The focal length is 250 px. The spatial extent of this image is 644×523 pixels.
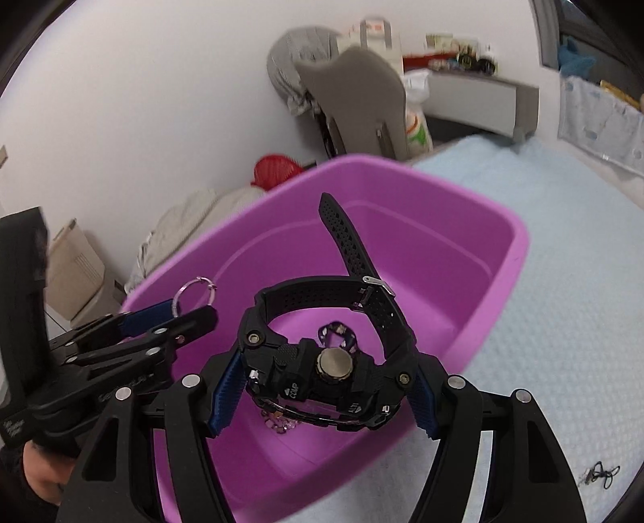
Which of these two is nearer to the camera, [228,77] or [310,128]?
[228,77]

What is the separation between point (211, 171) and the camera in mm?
1024

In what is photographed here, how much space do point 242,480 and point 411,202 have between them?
353mm

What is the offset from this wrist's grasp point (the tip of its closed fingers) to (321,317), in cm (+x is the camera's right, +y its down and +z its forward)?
(-0.3, 2.6, 23.5)

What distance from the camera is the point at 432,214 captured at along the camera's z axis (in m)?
0.248

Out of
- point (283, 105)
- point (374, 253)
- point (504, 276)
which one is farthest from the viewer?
point (283, 105)

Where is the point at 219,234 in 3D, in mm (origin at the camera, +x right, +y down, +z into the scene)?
(-113, -44, 249)

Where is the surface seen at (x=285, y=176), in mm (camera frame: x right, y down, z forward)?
(-159, -411, 963)

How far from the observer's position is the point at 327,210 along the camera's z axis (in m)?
0.152

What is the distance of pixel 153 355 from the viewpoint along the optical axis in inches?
3.66

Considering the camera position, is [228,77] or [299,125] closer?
[228,77]

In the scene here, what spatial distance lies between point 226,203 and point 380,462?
92.9 cm

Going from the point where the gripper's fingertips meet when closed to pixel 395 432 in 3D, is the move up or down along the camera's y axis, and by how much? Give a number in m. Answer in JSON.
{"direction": "down", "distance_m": 0.040}

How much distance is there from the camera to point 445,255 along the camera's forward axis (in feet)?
0.856

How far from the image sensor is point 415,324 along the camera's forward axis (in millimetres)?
324

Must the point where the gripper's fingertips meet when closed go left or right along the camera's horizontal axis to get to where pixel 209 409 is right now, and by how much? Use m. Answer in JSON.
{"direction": "left", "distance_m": 0.037}

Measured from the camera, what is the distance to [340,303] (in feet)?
0.374

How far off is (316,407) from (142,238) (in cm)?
127.0

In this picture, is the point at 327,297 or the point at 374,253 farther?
the point at 374,253

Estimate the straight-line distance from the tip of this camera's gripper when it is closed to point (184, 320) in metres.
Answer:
0.090

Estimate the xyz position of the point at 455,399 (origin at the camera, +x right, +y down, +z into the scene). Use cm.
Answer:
(4.3, 4.0, 6.4)

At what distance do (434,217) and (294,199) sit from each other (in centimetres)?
16.2

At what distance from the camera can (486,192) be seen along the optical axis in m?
0.475

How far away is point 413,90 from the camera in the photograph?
0.569 m

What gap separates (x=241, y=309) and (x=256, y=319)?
23.4 cm

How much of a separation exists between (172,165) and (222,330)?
0.994 meters

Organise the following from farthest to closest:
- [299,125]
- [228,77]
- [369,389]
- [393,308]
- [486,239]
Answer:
[299,125] → [228,77] → [486,239] → [393,308] → [369,389]
